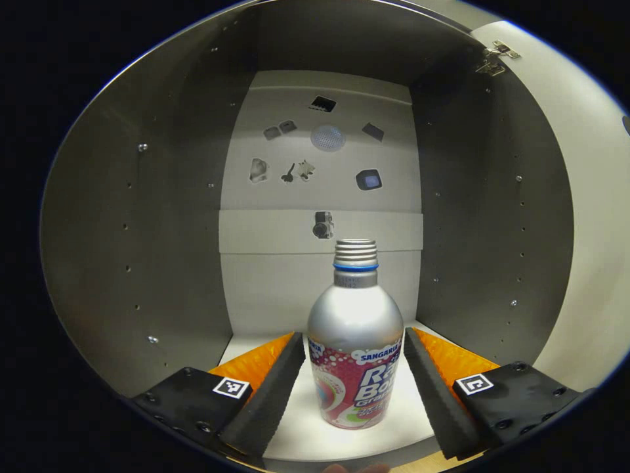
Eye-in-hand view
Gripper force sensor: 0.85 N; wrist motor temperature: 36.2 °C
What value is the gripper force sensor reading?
0.85 N
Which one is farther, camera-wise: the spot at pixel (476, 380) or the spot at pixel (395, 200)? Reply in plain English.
The more distant is the spot at pixel (395, 200).
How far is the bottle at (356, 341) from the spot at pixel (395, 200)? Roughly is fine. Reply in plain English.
The distance is about 31 cm.
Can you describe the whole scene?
A wide-angle view looks into an enclosure with dark metallic side walls and a pale back wall that has several small pictures of objects on it. In the foreground, an open-topped silver bottle with a pink and red label stands on a white surface. Black and orange gripper fingers with square black-and-white markers reach in on either side of it.
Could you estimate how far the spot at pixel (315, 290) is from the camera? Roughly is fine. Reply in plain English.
33 cm, roughly.
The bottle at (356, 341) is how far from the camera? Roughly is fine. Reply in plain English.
About 10 cm from the camera.
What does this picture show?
A silver bottle with a colourful label stands between the two fingers of a gripper inside a metal-sided enclosure.
